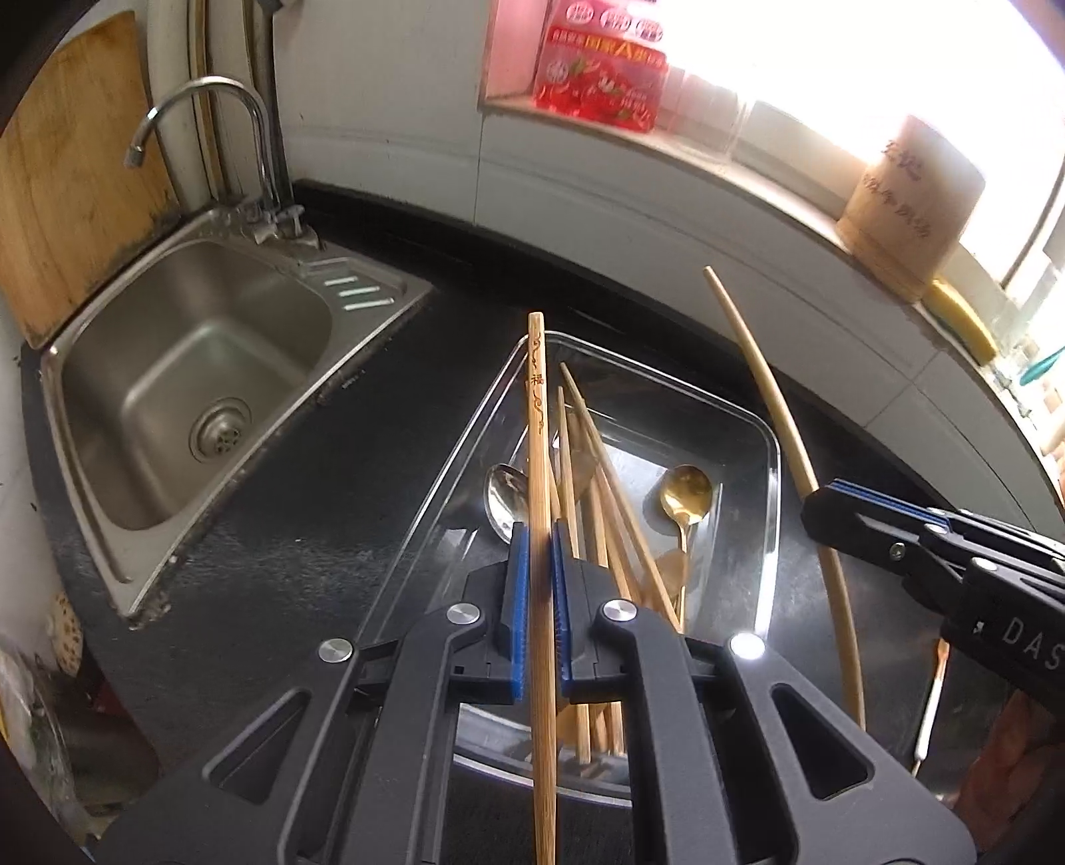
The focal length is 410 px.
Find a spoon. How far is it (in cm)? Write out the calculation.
Pixel: (504, 484)
Edges: (505, 464), (506, 543)
Size in the image = √((506 − 505)² + (543 − 464)²) = 79 px
Actual size ≈ 4.8 cm
Distance from the camera = focal length × actual size / size in the image = 410 × 4.8 / 79 = 24.9 cm
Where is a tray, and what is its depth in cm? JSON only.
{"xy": [656, 422], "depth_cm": 30.3}
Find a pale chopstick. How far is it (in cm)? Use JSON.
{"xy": [785, 428], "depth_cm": 13.0}
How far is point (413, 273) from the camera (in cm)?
38.1
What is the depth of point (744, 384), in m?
0.339
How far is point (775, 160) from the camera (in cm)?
25.7
